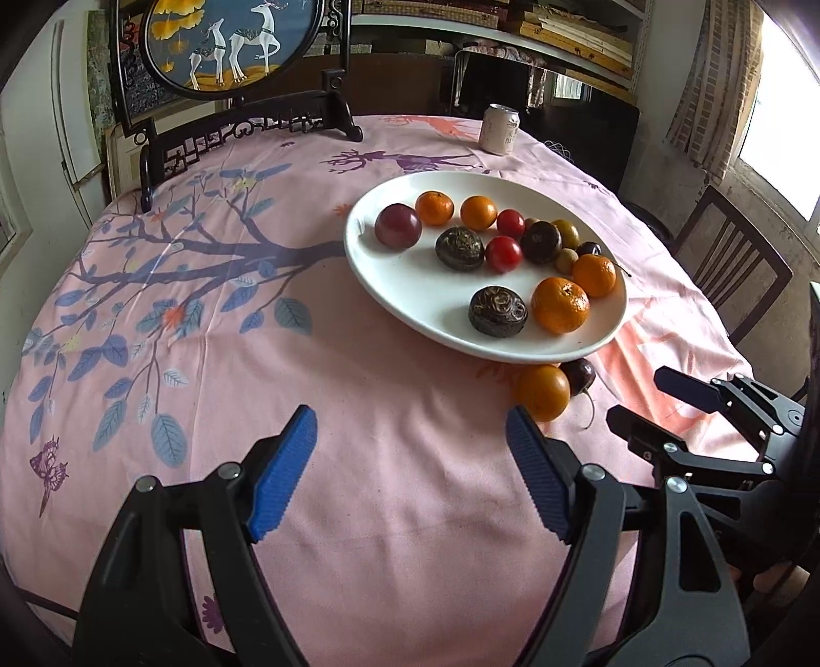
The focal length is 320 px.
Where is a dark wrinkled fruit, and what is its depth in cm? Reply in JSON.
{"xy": [496, 309], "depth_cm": 20.8}
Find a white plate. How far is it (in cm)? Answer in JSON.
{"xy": [428, 295], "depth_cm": 24.1}
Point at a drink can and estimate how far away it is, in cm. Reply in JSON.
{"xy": [499, 126], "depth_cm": 45.7}
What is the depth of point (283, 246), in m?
0.274
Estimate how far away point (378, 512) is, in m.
0.146
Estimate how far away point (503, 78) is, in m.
2.140
